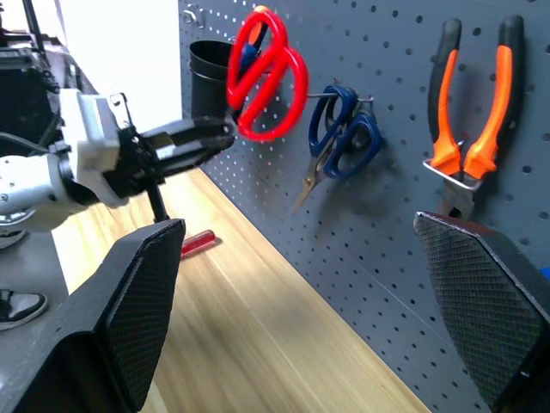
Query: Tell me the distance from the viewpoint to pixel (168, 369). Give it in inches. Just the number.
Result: 14.6
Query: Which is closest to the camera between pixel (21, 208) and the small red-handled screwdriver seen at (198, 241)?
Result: pixel (21, 208)
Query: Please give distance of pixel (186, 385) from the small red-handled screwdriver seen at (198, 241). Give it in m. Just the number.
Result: 0.220
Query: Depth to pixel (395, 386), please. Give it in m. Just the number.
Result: 0.374
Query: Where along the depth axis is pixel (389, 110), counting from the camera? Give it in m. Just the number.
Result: 0.307
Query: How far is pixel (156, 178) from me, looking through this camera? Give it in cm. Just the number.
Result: 30.5
